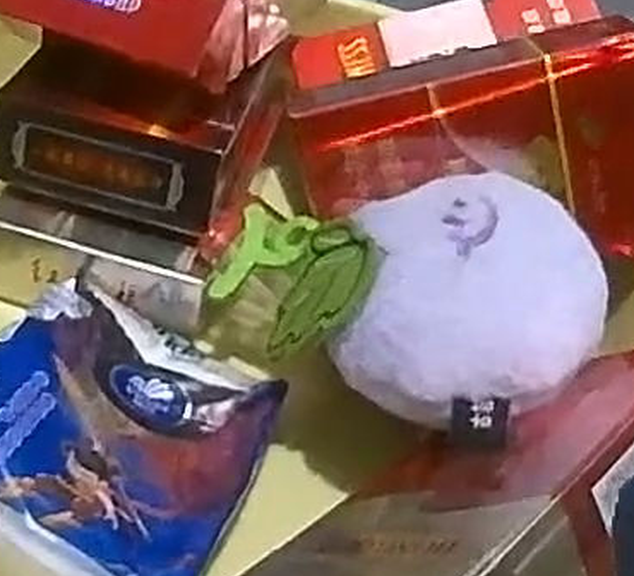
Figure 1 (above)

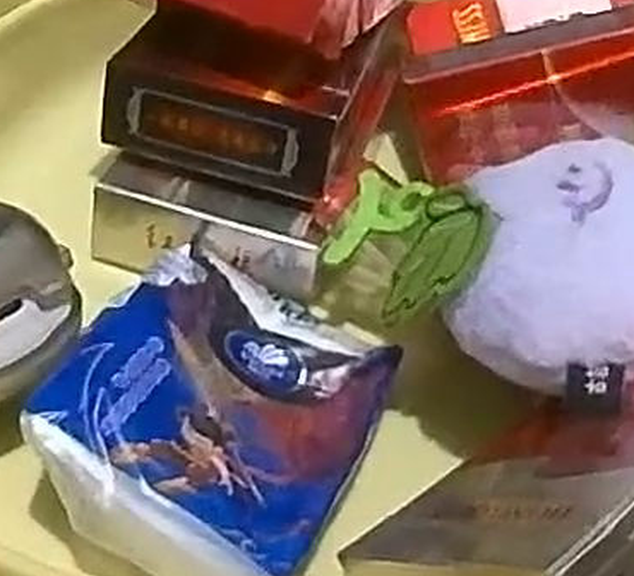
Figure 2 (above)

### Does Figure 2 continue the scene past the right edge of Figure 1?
no

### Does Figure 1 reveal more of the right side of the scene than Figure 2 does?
yes

